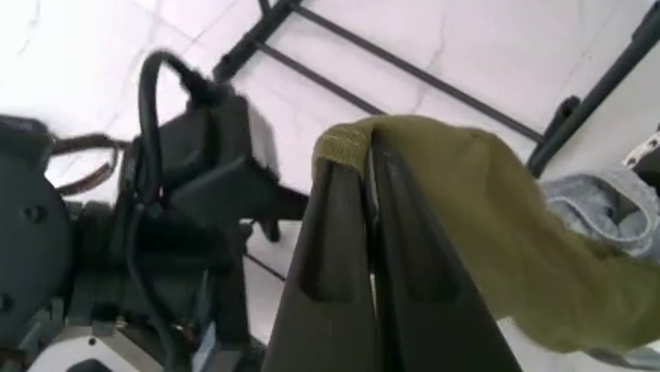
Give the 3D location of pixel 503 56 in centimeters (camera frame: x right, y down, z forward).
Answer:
(41.3, -30.9, 115.7)

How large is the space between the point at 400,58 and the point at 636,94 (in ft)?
1.76

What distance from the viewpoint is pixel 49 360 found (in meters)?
0.48

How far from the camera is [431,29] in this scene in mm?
1196

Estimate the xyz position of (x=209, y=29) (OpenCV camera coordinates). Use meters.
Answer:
(-0.312, -0.405, 1.237)

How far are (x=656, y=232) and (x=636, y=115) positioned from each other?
2.322 ft

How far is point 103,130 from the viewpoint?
1136 millimetres

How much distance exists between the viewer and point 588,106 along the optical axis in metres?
0.77

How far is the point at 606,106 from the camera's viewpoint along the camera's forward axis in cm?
109.6

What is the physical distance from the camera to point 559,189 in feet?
1.83

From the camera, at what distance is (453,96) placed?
1.12 m

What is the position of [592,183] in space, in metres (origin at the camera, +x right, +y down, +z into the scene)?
(0.287, -0.003, 0.539)

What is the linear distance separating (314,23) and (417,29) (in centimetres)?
25.7

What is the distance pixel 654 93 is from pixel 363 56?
26.23 inches

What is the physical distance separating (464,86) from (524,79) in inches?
5.54

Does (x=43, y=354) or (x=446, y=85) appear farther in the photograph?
(x=446, y=85)

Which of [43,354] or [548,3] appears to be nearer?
[43,354]

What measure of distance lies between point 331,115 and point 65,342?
76.2cm

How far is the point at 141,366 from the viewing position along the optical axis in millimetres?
467

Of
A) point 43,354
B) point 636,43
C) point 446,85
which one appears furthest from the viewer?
point 446,85

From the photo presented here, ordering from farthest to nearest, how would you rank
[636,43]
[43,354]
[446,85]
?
[446,85] → [636,43] → [43,354]

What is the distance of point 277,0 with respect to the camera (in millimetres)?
1262

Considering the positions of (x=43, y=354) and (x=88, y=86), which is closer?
(x=43, y=354)
